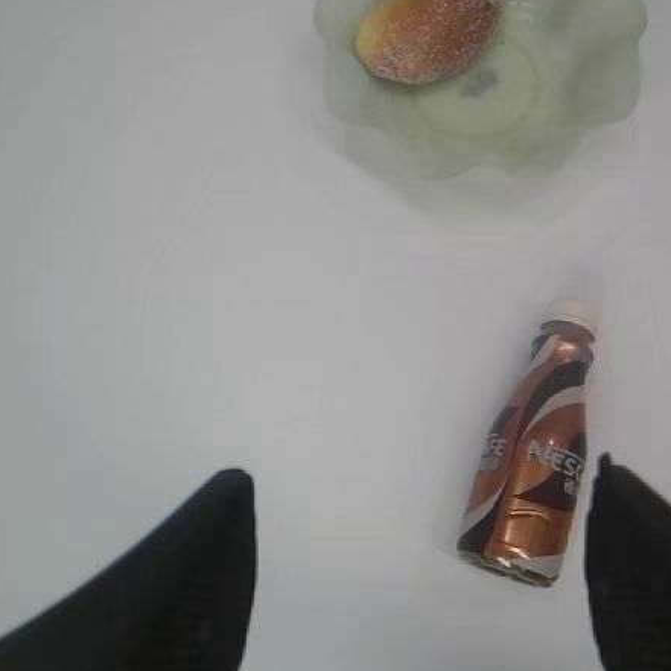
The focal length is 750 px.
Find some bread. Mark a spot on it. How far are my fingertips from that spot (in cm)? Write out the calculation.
Where the fingertips would meet: at (423, 521), depth ~ 12.0 cm
Bread: at (426, 32), depth ~ 49.0 cm
Forward = object depth - fingertip depth = 49.0 - 12.0 = 37.0 cm
Right of the fingertips ~ 0.9 cm
Down from the fingertips ~ -22.1 cm
Distance = sqrt(forward**2 + right**2 + down**2) = sqrt(37.0**2 + 0.9**2 + (-22.1)**2) = 43.1 cm
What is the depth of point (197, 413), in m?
0.470
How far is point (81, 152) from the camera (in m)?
0.526
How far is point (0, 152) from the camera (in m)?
0.526
